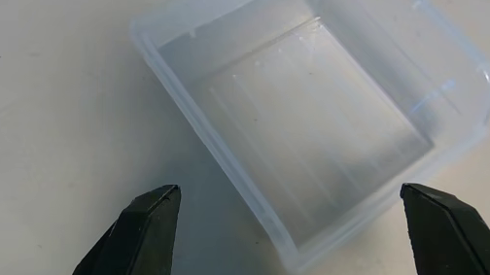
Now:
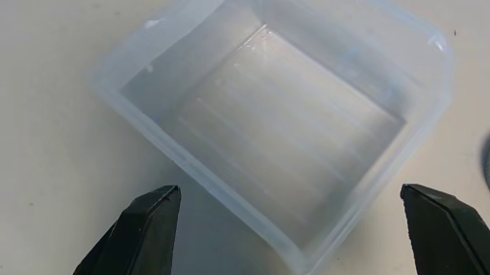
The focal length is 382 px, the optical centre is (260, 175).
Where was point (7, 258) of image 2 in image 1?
[39, 235]
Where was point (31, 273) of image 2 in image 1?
[63, 251]
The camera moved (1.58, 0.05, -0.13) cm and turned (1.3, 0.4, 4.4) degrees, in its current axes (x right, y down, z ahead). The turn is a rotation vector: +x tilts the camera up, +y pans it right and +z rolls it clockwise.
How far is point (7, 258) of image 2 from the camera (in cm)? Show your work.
Same point in image 1: (39, 235)
Lens distortion: small
Without the rotation = (39, 235) rotated by (-1.3, -0.4, -4.4) degrees = (40, 261)
Disparity in x = 40 - 7 = 33 px
Pixels from centre = 40 - 260 = -220 px
Depth = (focal length × move right - pixels from centre × move ahead) / disparity = (382 × 1.58 - (-220) × (-0.13)) / 33 = (603.56 - 28.6) / 33 = 574.96 / 33 = 17.4 cm
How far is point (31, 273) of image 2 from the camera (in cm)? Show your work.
Same point in image 1: (63, 251)
Lens distortion: small
Without the rotation = (63, 251) rotated by (-1.3, -0.4, -4.4) degrees = (65, 275)
Disparity in x = 65 - 31 = 34 px
Pixels from centre = 65 - 260 = -195 px
Depth = (focal length × move right - pixels from centre × move ahead) / disparity = (382 × 1.58 - (-195) × (-0.13)) / 34 = (603.56 - 25.35) / 34 = 578.21 / 34 = 17.0 cm
